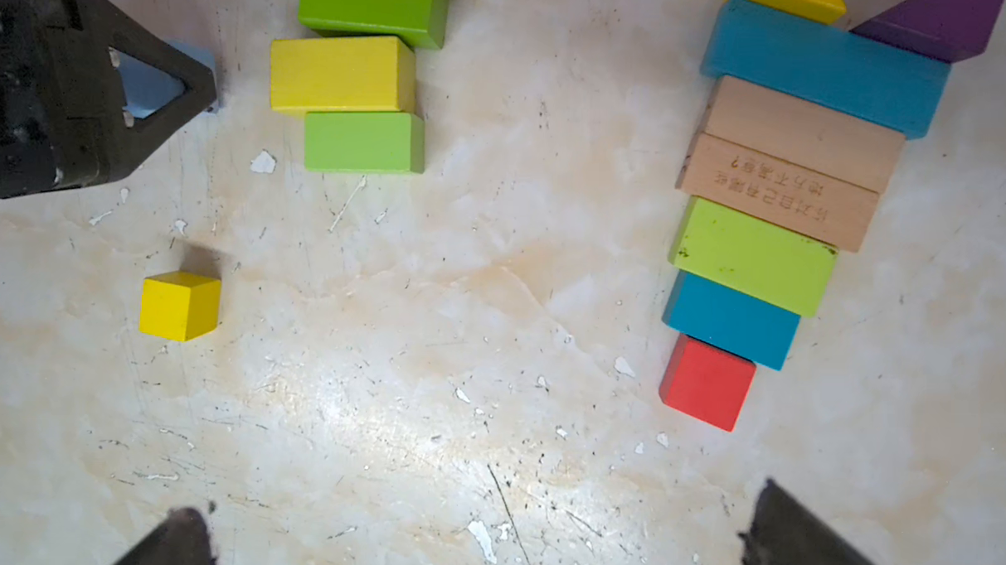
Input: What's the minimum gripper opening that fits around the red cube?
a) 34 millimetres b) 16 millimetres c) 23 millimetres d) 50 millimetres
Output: a)
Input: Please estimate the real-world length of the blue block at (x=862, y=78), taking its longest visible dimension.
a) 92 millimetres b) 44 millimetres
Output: a)
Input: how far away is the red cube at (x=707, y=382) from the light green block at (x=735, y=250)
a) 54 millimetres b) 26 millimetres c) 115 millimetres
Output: a)
